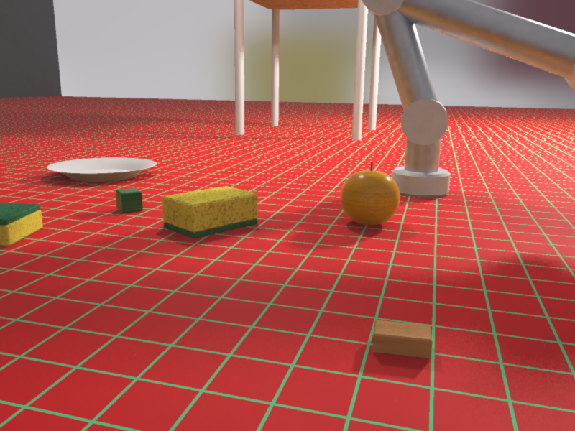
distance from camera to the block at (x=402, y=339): 31 centimeters
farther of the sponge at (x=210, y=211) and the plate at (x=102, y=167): the plate
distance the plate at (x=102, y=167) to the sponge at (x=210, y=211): 48 centimeters
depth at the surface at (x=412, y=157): 77 centimeters
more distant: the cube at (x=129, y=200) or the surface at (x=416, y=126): the surface at (x=416, y=126)
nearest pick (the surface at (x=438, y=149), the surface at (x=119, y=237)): the surface at (x=119, y=237)
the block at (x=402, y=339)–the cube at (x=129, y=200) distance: 44 centimeters
